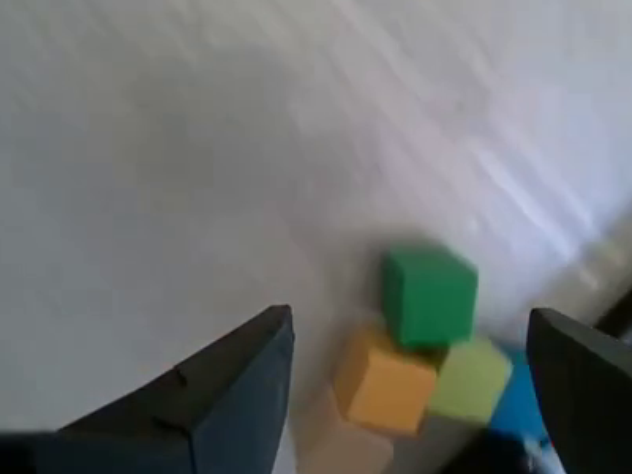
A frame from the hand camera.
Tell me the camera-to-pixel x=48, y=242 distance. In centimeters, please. 20.4
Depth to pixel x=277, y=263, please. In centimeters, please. 21.4
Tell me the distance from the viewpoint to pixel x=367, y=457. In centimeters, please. 20.7
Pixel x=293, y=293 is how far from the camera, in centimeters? 21.8
